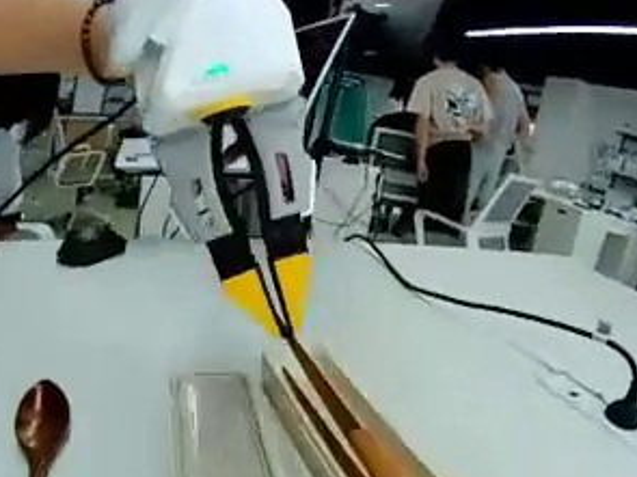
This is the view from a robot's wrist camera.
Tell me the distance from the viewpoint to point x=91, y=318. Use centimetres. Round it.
39 cm
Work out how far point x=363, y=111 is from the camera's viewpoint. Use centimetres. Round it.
188 cm
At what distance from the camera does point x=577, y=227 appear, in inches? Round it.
113 in
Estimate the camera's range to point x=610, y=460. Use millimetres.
259 mm
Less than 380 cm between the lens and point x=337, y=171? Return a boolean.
True
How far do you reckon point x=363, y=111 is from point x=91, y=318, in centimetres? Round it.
165 cm
